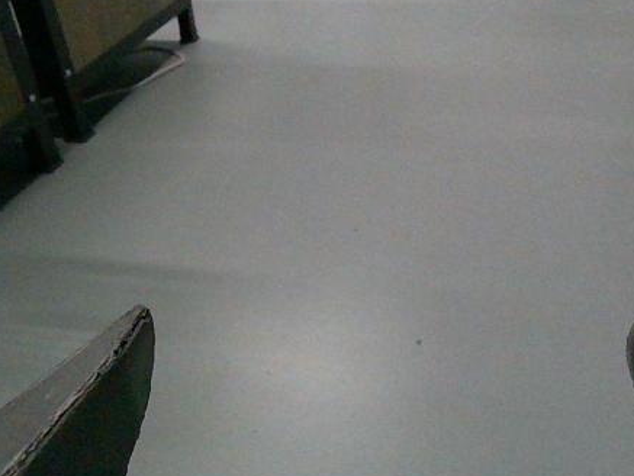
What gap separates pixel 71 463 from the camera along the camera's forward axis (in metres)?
0.077

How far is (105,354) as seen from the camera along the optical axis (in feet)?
0.278

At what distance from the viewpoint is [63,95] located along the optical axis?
1.259 meters

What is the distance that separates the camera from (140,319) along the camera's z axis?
0.307 ft

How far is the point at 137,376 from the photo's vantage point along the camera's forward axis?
93mm

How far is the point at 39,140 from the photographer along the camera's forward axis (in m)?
1.177

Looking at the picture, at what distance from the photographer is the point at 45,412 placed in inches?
2.93

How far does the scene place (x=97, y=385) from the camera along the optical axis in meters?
0.081
